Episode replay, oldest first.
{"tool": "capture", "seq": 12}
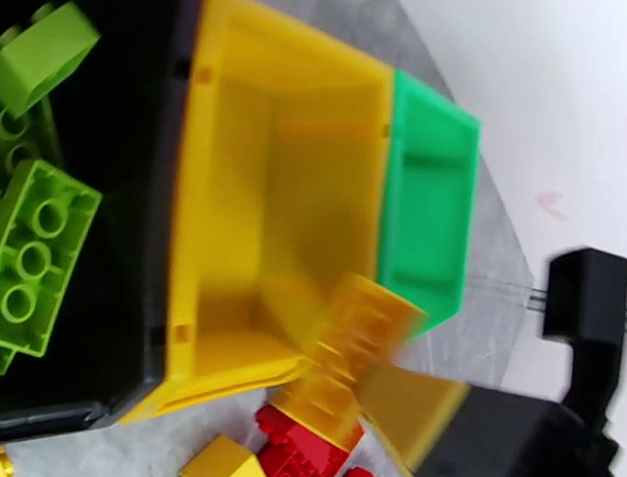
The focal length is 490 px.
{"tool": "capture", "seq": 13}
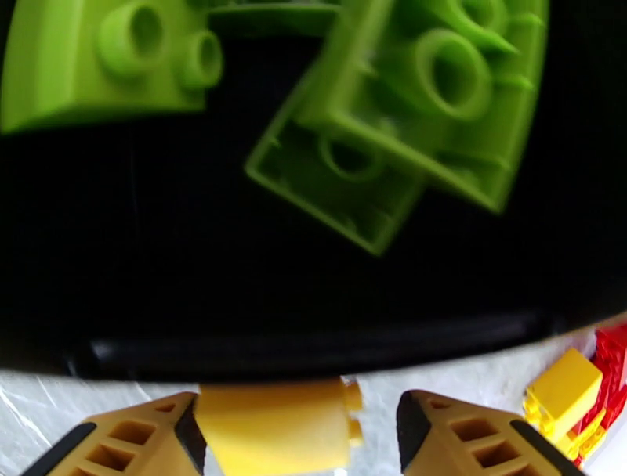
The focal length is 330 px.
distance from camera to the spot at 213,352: 1.9 in
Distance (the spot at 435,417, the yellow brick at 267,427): 1.7 in
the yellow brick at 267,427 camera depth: 2.8 in
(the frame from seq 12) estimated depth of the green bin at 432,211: 13.8 in
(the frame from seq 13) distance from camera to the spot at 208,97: 2.9 in
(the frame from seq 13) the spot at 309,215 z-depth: 3.4 in
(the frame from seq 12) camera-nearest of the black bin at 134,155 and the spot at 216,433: The black bin at 134,155
